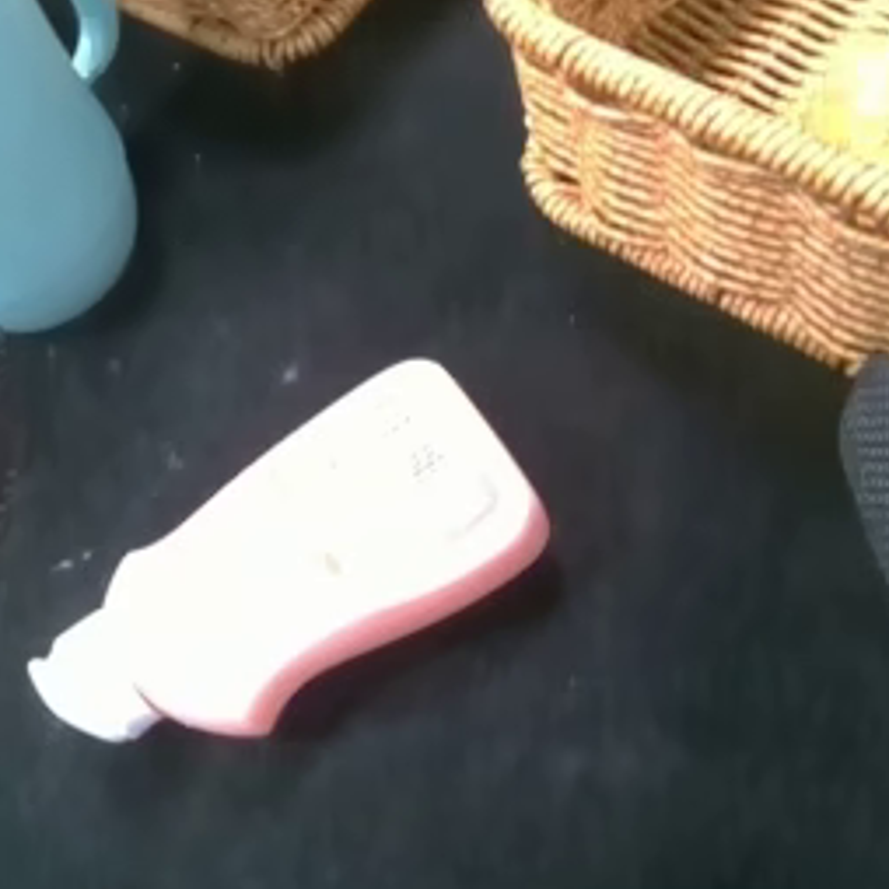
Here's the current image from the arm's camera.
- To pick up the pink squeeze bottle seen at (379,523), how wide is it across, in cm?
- About 4.4 cm.
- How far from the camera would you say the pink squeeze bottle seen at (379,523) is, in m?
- About 0.241 m.
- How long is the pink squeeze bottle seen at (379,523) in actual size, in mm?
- About 111 mm.
